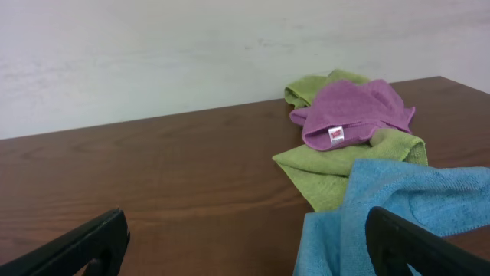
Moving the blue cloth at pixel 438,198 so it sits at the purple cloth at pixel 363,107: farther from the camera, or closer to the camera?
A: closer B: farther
B
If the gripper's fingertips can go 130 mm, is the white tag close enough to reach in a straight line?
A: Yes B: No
B
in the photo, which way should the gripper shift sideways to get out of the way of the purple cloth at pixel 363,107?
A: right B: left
B
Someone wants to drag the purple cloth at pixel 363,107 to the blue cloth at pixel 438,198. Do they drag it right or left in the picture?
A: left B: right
B
